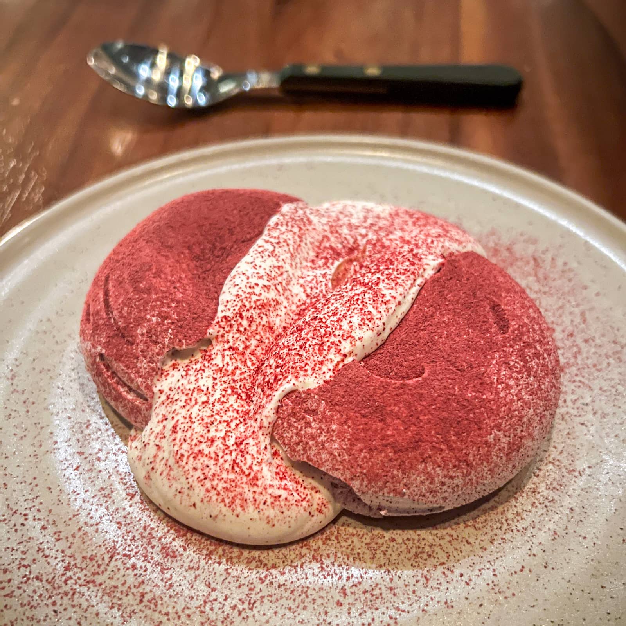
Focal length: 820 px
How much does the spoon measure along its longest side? 6.9 inches
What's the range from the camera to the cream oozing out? 8.4 inches
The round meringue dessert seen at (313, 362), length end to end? 4.9 inches
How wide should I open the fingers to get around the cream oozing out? 2.3 inches
